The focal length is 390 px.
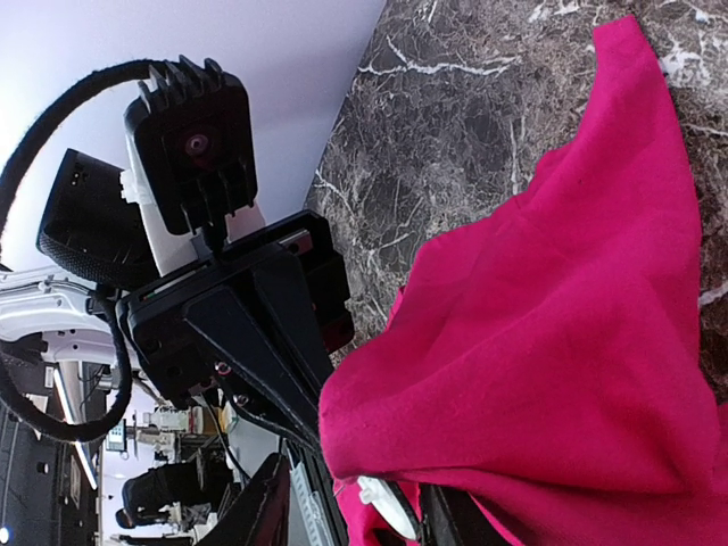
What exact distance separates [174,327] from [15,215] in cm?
61.0

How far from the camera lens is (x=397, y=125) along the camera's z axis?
0.367 metres

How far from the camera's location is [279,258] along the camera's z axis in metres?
0.148

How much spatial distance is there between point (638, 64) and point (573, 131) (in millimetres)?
57

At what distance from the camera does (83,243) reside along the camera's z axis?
0.171m

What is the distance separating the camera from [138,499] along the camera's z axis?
2.109 m

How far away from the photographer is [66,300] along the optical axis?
0.832 ft

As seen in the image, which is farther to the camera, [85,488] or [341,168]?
[85,488]

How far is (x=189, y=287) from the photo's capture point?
0.460 ft

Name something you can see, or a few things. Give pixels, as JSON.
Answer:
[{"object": "brooch", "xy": [389, 509]}]

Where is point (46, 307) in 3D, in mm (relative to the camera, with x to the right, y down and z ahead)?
(-258, 28, 256)

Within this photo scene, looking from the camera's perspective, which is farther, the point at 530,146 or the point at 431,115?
the point at 431,115

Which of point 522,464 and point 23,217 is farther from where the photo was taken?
point 23,217

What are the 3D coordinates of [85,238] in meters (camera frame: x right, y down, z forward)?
(-0.140, -0.018, 0.170)

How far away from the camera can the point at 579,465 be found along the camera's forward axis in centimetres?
8.5

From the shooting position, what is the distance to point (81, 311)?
9.85 inches

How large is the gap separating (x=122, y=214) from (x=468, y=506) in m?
0.198

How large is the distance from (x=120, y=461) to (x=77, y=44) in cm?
356.9
